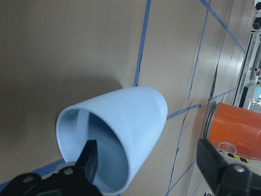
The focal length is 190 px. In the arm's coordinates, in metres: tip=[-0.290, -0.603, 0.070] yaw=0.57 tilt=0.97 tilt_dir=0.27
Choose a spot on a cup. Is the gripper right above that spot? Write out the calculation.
Cup: pixel (122, 130)
Spot straight below the gripper: (145, 142)
Error right in the image ≈ -0.021 m
Error up in the image ≈ 0.023 m
Image right, in the arm's axes = (cos(yaw), sin(yaw)) = (cos(0.57), sin(0.57)) = (0.842, 0.540)
Image up, in the arm's axes = (-sin(yaw), cos(yaw)) = (-0.540, 0.842)
Move = error right · image right + error up · image up = -0.021 · (0.842, 0.540) + 0.023 · (-0.540, 0.842) = (-0.030, 0.008) m
Goal = tip + move = (-0.290, -0.603) + (-0.030, 0.008) = (-0.320, -0.595) m
Distance to move = √((-0.030)² + 0.008²) = 0.031 m
Lined up (within 0.02 m)? 0.031 ≥ 0.02, so no
